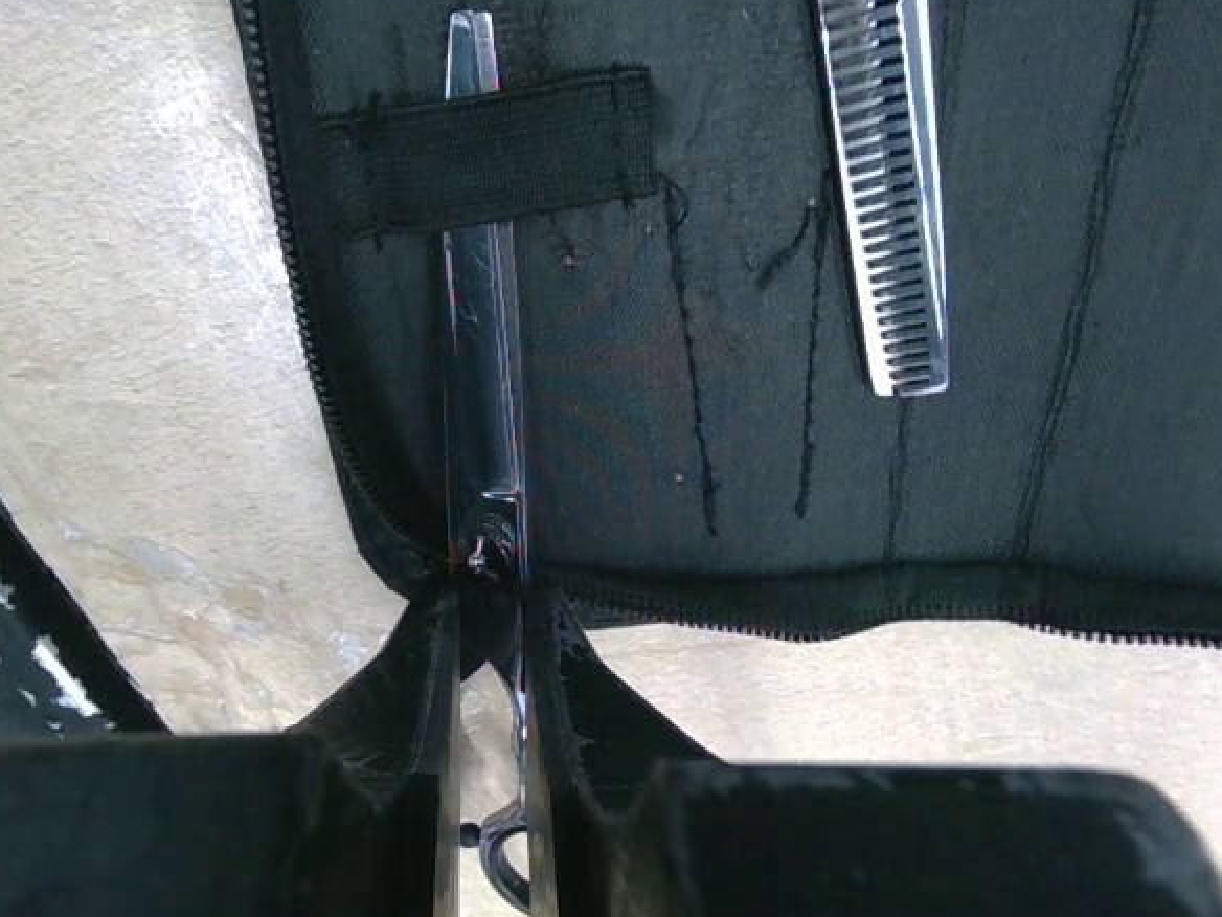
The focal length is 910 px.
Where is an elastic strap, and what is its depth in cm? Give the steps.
Location: (496, 147)
Edges: (360, 178), (652, 127)
Size in pixels = √((652 − 360)² + (178 − 127)²) = 296 px
Physical size ≈ 3.8 cm
Depth = focal length × physical size / size in pixels = 910 × 3.8 / 296 = 11.7 cm
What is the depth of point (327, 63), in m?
0.112
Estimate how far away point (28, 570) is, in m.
0.150
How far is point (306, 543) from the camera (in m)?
0.149
